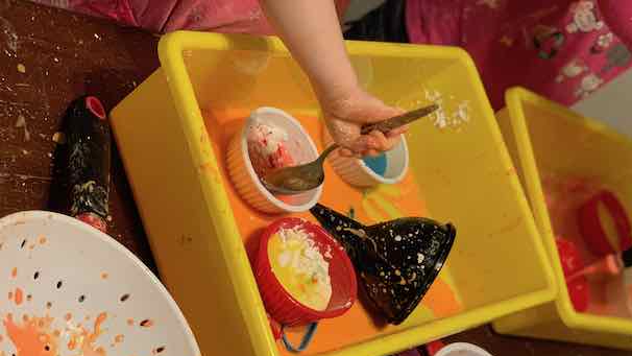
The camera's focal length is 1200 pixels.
**Question:** Could you estimate how far the metal spoon is from the camera?
**Answer:** approximately 99.0 centimetres

**Question:** Length of the metal spoon?
**Answer:** approximately 15.6 centimetres

**Question:** what's the real distance the yellow plastic bin at (211, 227) to the metal spoon at (315, 167)
**Answer:** approximately 11.2 centimetres

**Question:** Let me know the depth of the yellow plastic bin at (211, 227).
**Answer:** approximately 92.7 centimetres

